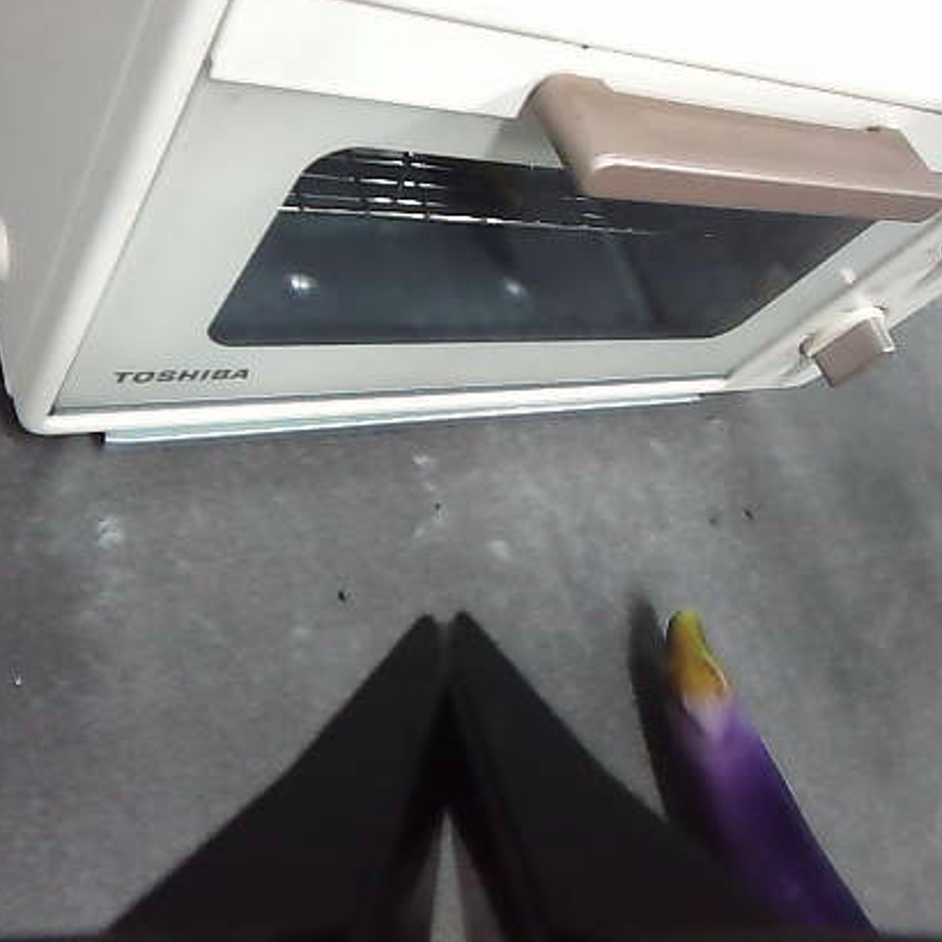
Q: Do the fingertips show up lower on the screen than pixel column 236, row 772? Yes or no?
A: no
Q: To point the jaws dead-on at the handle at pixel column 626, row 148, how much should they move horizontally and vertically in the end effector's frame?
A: right: 3.8 cm, then up: 4.1 cm
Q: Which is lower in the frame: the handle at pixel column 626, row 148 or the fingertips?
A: the fingertips
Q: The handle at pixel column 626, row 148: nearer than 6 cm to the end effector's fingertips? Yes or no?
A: no
